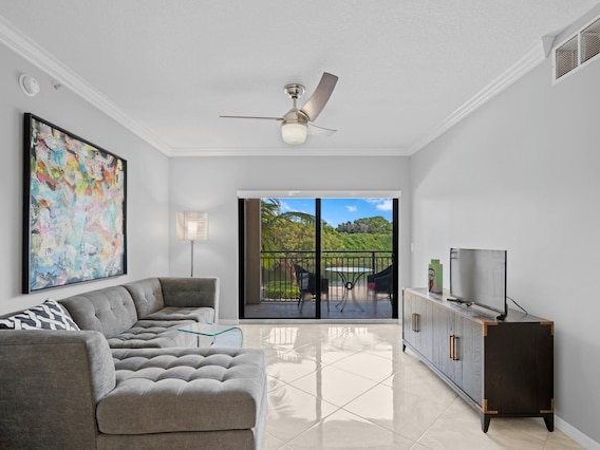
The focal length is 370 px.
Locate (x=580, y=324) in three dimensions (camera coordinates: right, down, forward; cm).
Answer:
(172, 61, 233)

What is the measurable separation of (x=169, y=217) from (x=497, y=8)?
4.67m

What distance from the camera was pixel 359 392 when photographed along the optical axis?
3.10 metres

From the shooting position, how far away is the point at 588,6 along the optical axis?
7.12 feet

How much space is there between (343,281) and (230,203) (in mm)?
2093

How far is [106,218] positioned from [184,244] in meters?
1.95

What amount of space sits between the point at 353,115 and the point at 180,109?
1.81 m

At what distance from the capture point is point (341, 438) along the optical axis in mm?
2390

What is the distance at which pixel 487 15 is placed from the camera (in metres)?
2.21

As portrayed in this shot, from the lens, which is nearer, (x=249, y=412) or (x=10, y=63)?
(x=249, y=412)

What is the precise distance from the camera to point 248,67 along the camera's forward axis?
9.39ft

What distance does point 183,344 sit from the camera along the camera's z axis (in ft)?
10.3

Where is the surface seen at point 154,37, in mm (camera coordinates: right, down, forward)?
(-954, -1230, 2441)

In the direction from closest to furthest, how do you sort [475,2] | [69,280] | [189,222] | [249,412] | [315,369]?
[249,412]
[475,2]
[69,280]
[315,369]
[189,222]

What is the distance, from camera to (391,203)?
572 centimetres

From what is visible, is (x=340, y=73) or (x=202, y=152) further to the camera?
(x=202, y=152)

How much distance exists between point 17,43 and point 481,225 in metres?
3.86

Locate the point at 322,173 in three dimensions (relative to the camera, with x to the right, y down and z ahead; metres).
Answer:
(0.33, -0.76, 5.56)

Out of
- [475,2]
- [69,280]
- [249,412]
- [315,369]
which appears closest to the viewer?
[249,412]

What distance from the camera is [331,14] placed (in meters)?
2.19

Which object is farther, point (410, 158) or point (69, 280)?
point (410, 158)

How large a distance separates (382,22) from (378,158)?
3.37m

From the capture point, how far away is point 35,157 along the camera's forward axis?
2.57m
